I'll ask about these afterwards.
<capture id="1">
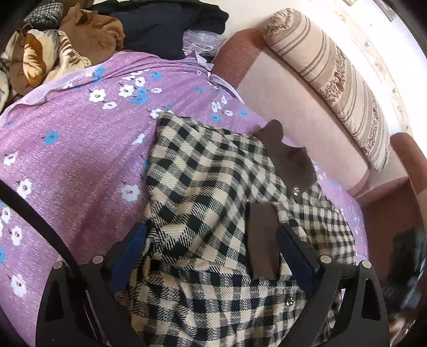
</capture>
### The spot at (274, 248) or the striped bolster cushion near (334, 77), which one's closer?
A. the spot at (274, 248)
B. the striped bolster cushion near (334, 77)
A

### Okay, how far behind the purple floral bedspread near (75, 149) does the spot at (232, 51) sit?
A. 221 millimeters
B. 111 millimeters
A

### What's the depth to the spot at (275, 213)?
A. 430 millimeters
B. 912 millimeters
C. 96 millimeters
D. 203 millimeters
D

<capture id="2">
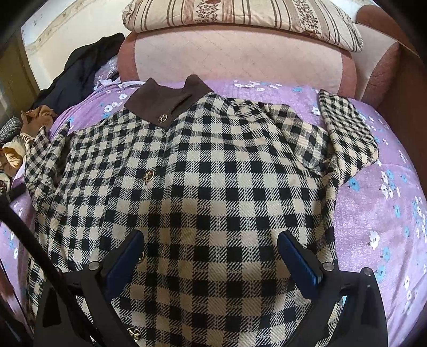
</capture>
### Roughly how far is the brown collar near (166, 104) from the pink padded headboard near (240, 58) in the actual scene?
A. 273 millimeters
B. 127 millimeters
A

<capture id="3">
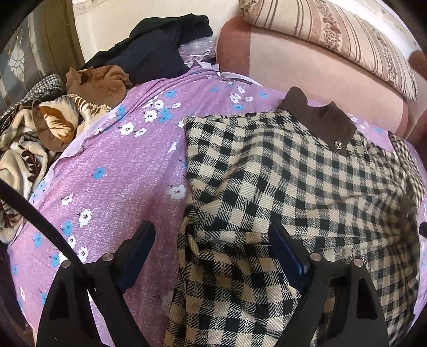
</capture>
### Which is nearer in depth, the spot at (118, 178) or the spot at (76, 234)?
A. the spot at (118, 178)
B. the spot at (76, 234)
B

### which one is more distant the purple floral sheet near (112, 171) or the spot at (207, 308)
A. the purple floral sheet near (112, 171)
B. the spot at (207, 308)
A

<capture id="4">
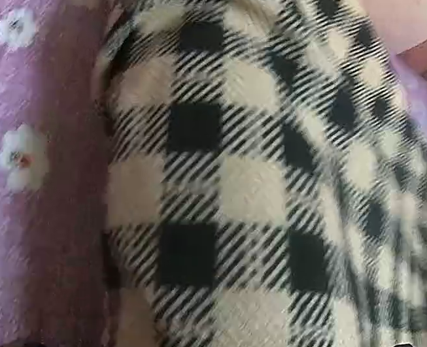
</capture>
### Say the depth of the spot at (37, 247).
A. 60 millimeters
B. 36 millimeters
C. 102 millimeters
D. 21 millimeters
C

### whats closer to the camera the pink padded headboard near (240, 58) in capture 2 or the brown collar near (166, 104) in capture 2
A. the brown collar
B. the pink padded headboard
A

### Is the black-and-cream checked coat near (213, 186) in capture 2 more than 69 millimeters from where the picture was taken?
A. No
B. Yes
B

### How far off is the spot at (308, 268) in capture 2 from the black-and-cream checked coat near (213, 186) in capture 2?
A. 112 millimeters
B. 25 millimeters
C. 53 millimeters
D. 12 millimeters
A

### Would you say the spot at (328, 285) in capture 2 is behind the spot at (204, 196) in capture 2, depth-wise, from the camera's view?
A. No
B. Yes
A

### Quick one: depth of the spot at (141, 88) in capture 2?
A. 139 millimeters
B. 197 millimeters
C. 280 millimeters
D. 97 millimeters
C

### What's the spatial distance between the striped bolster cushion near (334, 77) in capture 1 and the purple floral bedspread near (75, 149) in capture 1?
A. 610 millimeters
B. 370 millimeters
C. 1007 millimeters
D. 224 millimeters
A

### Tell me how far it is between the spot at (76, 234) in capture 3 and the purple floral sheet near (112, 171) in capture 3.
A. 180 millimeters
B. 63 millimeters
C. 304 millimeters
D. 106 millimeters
D

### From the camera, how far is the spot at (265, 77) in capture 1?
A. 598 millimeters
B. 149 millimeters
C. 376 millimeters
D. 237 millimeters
C

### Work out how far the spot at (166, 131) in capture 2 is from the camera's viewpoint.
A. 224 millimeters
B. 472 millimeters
A

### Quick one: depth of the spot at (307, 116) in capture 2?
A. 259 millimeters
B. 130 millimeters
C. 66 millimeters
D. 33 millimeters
A

